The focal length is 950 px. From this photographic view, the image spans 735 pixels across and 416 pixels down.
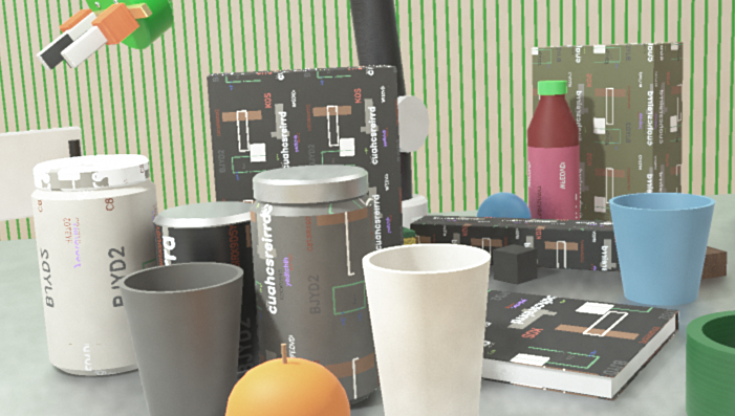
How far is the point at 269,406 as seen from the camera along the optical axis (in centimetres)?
46.1

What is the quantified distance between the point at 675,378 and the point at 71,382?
1.303 ft

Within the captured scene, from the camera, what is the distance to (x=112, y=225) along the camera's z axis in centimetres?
63.8

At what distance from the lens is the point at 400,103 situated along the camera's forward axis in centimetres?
105.8

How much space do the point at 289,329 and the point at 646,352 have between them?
24.2 centimetres

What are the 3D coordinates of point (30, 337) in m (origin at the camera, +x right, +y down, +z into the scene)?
(-0.266, 0.103, 0.751)

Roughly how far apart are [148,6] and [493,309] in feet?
1.249

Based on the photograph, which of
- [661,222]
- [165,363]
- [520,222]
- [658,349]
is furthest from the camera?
[520,222]

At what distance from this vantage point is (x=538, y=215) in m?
1.010

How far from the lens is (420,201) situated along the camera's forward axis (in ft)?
3.585

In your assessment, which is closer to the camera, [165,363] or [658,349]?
[165,363]

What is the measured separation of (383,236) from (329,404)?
0.332m

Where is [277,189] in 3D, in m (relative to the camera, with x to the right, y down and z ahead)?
(-0.053, -0.011, 0.555)

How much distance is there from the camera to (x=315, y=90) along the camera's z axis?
764mm

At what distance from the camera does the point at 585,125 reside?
1.052 meters

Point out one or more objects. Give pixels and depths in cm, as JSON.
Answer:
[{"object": "bottle", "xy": [554, 156], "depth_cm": 99.1}, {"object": "cup", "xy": [429, 346], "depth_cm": 47.6}, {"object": "jar", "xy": [316, 270], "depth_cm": 55.5}]

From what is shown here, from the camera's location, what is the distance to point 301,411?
1.512 feet
